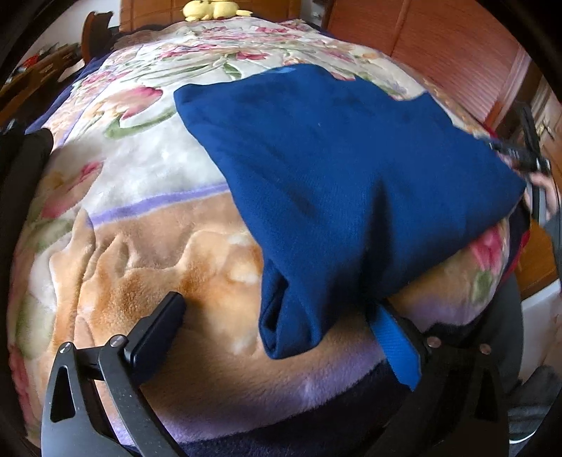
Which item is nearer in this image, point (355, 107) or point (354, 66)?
point (355, 107)

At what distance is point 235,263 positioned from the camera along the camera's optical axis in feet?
0.39

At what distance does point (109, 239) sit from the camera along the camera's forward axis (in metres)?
0.11

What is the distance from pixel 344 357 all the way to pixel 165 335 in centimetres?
8.1

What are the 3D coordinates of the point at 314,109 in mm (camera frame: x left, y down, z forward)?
(-39, -129, 193)

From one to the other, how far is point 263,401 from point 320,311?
47mm

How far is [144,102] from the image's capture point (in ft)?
0.78

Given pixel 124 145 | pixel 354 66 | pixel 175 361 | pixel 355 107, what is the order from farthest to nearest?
1. pixel 354 66
2. pixel 355 107
3. pixel 124 145
4. pixel 175 361

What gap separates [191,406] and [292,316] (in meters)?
0.06

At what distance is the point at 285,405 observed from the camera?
0.234 feet

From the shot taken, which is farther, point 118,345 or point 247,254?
point 247,254

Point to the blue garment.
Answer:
[344, 183]

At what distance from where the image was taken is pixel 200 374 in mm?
76

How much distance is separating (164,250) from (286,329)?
3.31 inches

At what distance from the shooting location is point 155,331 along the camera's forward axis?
0.07 m

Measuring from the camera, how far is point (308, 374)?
0.264 feet

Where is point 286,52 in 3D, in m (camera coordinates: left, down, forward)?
(-0.031, -0.517, 0.453)

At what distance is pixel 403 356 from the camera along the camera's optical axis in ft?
0.20
